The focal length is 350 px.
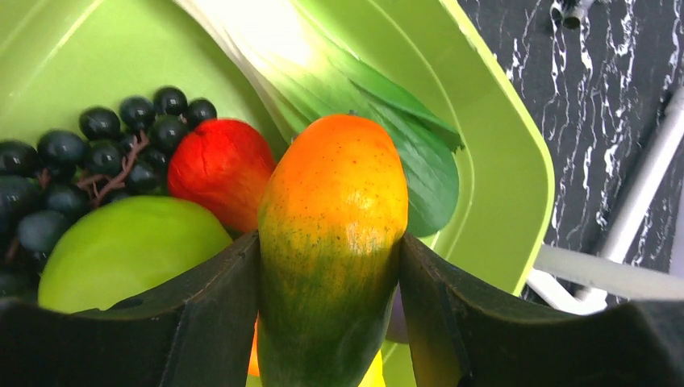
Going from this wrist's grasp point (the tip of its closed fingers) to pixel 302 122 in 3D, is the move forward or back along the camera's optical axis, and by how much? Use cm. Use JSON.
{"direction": "forward", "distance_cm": 4.8}

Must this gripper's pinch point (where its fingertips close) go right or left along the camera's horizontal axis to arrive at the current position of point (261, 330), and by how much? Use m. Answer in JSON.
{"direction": "left", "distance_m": 0.025}

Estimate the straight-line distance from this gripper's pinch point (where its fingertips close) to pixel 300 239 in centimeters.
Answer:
3.9

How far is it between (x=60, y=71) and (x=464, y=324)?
8.84 inches

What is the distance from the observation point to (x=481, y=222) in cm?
30.8

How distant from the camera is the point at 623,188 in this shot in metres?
0.483

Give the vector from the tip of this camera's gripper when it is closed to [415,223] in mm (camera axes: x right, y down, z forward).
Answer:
(55, 0, 80)

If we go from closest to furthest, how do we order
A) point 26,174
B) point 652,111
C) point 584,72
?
point 26,174
point 584,72
point 652,111

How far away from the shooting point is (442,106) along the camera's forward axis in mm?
264

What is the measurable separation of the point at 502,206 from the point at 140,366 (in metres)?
0.296

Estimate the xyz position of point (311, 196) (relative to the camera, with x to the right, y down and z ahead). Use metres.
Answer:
(-0.008, 0.000, 0.113)

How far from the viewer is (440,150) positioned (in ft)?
0.733

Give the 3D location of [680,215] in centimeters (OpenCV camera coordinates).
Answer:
(58.1, 3.1, 58.1)

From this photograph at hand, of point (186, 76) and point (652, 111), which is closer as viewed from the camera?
point (186, 76)

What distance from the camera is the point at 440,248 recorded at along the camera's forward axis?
1.055ft

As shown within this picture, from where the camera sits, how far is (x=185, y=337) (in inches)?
2.72

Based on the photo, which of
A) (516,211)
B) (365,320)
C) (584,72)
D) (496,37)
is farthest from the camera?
(584,72)

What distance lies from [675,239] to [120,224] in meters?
0.802

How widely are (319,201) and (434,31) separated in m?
0.163

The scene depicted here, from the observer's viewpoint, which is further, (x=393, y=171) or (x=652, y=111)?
(x=652, y=111)

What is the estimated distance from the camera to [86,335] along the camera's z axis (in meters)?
0.045

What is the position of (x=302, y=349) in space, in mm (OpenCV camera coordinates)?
(-11, 51, 117)

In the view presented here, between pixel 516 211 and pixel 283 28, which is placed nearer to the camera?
pixel 283 28

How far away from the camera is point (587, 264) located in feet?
0.915

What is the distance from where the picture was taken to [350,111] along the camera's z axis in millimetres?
194

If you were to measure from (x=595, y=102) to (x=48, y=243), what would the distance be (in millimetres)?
541

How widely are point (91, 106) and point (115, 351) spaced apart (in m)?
0.188
